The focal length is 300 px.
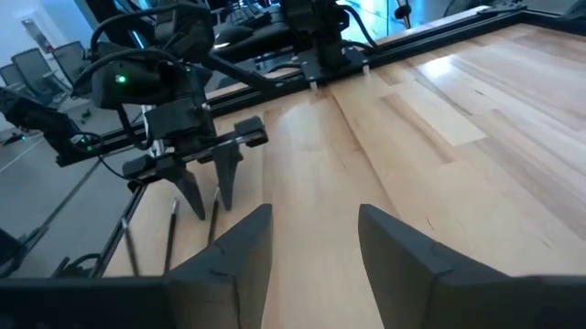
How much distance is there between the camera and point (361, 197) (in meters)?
0.319

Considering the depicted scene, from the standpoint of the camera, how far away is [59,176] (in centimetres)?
288.4

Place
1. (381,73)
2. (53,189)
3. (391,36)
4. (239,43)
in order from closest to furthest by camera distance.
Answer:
(381,73) < (391,36) < (239,43) < (53,189)

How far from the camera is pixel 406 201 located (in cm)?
29.6

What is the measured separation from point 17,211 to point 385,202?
130.05 inches

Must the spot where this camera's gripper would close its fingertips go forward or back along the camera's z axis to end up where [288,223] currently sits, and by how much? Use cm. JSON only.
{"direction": "forward", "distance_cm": 21.1}

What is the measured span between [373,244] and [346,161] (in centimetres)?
28.9

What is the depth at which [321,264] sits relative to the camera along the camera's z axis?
267mm

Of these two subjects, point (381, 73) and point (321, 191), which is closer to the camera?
point (321, 191)

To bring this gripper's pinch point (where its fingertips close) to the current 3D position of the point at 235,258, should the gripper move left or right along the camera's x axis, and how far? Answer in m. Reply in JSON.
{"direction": "left", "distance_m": 0.023}

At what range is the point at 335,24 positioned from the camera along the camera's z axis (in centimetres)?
53.8

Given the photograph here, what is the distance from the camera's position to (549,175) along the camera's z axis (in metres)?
0.271

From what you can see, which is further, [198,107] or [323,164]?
[323,164]

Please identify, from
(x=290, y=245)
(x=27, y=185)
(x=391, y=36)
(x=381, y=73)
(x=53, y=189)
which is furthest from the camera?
(x=27, y=185)

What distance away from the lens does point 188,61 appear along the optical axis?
37.5 centimetres

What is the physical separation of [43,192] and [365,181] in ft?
10.922

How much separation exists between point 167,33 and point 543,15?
2.044 ft

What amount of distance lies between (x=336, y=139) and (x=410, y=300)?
0.362m

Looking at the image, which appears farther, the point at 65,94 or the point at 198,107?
the point at 65,94

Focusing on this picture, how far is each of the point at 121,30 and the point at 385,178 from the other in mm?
508

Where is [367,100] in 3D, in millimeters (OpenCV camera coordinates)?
(129, -111, 493)

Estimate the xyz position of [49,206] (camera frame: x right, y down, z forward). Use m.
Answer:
(-1.992, 0.329, 2.438)

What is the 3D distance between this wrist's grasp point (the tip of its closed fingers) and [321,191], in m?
0.238

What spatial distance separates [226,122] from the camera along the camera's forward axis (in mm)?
586

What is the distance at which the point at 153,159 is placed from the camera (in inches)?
14.32

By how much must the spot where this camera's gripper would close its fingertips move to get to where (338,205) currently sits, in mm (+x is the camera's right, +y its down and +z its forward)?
(41, 23, 211)

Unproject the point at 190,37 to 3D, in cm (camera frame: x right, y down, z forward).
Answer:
(-12.1, -15.9, 36.1)
